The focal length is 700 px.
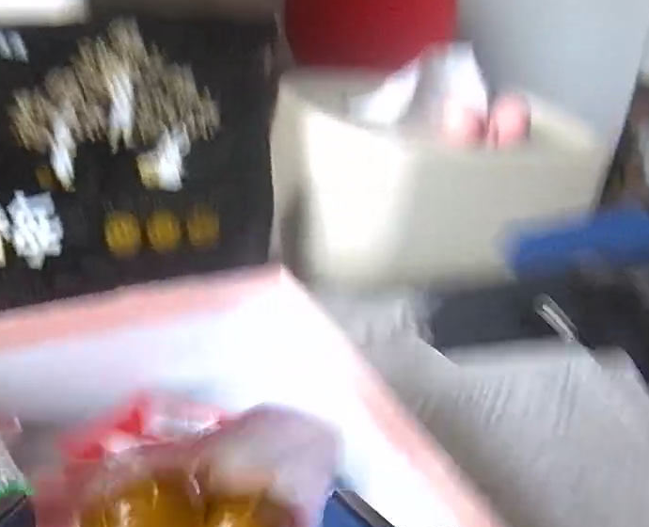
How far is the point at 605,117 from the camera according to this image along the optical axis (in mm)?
1162

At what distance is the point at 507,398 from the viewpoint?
0.37m

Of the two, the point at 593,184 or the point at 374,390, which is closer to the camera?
the point at 374,390

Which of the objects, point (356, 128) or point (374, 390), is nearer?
point (374, 390)

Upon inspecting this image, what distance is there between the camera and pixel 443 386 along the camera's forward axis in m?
0.36

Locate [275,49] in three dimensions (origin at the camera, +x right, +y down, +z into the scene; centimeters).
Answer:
(-2.1, -10.5, 33.5)

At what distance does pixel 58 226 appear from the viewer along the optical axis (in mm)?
311

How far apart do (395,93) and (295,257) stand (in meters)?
0.12

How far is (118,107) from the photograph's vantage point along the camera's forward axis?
0.31m

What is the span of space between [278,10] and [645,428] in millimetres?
606

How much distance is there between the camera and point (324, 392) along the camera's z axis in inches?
11.02

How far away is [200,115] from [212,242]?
64 millimetres

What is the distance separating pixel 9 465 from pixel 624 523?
0.905 feet

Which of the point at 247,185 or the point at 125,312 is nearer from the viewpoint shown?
the point at 125,312

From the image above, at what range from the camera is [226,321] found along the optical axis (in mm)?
287

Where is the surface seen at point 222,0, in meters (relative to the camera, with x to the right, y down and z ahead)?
(-0.103, -0.296, 0.748)

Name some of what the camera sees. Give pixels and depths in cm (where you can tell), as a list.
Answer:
- pink box [316,321]: 27.5 cm
- black plum bag [23,182]: 29.8 cm
- quail egg packet [174,520]

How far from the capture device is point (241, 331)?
0.29m
